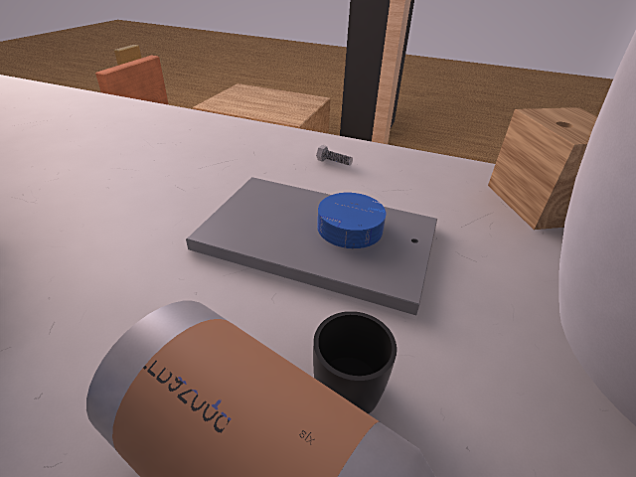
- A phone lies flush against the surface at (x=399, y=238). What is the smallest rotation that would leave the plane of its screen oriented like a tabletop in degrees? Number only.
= 0
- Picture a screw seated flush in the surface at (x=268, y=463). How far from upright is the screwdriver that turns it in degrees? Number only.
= 20
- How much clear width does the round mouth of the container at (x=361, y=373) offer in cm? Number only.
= 2.9
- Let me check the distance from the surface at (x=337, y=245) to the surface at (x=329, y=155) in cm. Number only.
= 13.1
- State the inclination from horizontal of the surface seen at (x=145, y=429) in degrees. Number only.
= 50
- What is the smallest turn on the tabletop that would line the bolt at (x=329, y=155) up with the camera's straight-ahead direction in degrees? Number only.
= 62
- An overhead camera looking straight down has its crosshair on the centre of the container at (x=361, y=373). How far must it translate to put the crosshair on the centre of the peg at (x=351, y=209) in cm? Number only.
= 11.1
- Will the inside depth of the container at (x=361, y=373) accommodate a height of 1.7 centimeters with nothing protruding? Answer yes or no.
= Yes
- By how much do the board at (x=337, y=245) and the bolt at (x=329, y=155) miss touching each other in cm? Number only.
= 6.1
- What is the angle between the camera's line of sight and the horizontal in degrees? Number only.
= 38
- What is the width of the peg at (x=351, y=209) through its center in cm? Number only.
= 4.4
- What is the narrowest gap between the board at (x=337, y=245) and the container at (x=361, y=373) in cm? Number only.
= 3.9
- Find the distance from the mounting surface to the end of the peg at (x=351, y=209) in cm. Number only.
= 1.4
